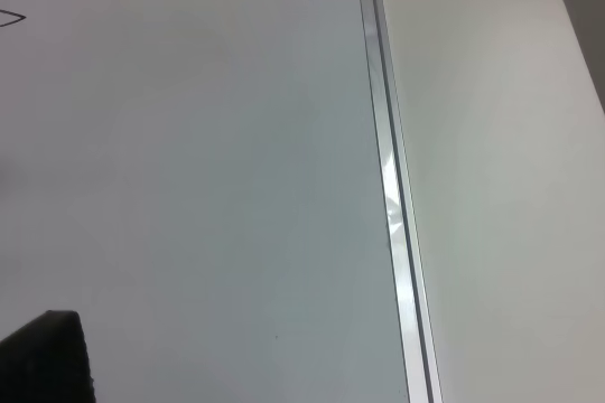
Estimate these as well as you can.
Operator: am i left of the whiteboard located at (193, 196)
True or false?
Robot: false
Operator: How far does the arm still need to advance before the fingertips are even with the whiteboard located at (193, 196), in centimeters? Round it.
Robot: 31 centimeters
